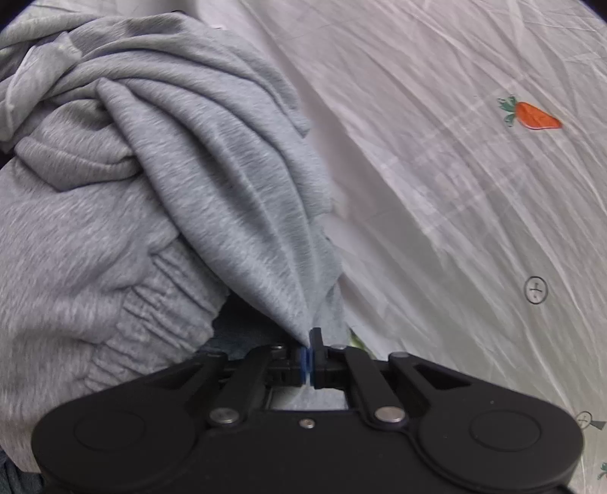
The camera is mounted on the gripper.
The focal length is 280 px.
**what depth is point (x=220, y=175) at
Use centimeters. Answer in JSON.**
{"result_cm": 10.7}

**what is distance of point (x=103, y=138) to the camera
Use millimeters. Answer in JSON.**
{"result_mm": 80}

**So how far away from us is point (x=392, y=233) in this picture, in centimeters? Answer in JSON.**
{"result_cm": 29.3}

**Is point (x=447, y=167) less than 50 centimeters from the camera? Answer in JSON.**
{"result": true}

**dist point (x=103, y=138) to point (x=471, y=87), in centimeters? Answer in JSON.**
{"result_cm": 30.2}

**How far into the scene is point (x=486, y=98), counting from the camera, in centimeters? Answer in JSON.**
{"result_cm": 20.4}

